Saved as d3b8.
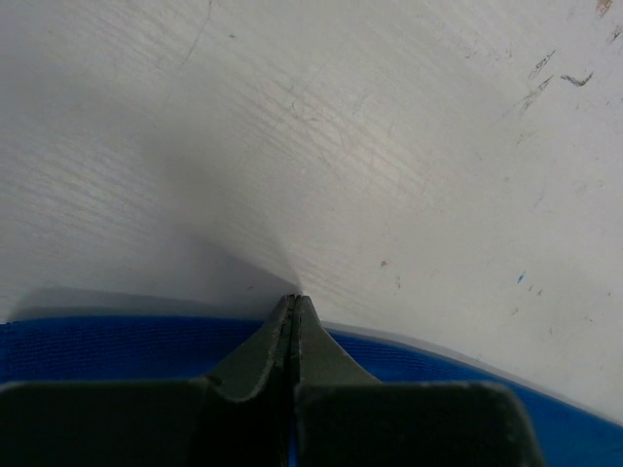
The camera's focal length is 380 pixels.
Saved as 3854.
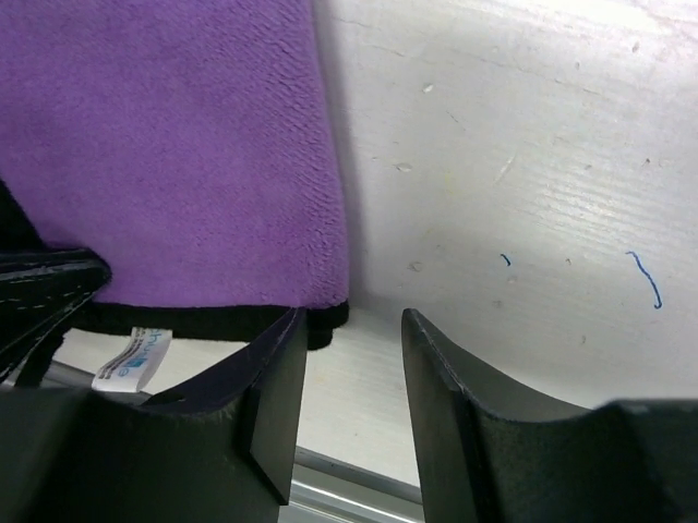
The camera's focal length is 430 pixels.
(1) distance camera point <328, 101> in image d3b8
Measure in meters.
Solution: 0.128 m
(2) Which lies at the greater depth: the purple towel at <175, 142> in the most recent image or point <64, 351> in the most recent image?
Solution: Point <64, 351> in the most recent image
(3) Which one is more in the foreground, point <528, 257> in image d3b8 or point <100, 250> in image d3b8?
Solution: Point <100, 250> in image d3b8
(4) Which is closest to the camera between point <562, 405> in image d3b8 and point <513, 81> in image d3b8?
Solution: Point <513, 81> in image d3b8
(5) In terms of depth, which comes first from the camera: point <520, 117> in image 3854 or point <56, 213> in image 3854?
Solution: Point <520, 117> in image 3854
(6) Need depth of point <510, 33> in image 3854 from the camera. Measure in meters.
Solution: 0.116 m
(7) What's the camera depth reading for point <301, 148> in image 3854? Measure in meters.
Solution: 0.132 m
